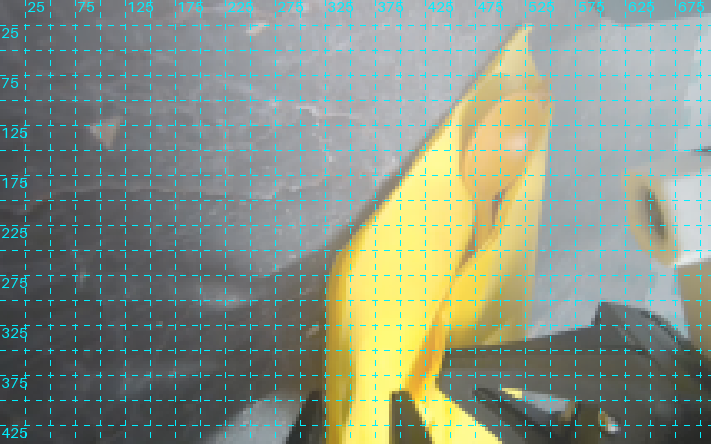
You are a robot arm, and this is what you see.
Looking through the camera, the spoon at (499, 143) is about 14 centimetres away.
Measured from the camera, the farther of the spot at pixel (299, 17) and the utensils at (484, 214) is the utensils at (484, 214).
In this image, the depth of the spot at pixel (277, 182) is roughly 9 centimetres.
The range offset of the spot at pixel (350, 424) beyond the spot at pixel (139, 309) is 4 centimetres.
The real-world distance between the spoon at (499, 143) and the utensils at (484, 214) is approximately 3 centimetres.
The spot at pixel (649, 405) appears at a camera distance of 11 centimetres.
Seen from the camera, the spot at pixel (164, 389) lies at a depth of 8 centimetres.
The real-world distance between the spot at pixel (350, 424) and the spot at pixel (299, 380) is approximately 3 centimetres.
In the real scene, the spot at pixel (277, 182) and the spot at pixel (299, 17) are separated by 4 centimetres, point to point.
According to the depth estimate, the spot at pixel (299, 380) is 11 centimetres from the camera.
